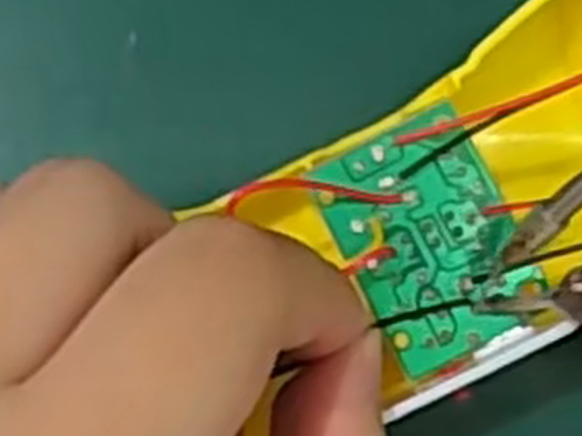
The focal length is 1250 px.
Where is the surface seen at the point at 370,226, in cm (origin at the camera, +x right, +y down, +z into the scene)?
(1.2, 0.1, 19.0)

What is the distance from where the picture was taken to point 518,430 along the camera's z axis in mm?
216

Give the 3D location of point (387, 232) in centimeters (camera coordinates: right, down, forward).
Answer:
(1.4, 0.2, 19.0)

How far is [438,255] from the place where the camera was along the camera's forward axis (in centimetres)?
19.1

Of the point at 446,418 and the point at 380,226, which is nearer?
the point at 380,226

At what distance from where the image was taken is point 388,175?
191mm

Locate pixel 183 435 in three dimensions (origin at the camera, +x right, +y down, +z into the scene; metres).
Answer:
(-0.011, 0.023, 0.130)

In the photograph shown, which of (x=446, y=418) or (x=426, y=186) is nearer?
(x=426, y=186)

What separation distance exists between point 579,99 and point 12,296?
11.8cm

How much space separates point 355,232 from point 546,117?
0.049 metres

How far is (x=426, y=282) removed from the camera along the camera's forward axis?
191mm

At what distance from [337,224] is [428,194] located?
0.048ft

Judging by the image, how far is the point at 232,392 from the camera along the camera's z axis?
0.451 feet

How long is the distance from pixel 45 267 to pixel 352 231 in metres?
0.062

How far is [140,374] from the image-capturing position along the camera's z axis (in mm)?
129

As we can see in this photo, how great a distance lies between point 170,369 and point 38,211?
2.9 centimetres

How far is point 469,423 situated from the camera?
0.706 ft

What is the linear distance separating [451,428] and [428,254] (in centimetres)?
3.9

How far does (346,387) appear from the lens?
168 mm

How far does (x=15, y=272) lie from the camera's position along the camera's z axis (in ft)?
0.458
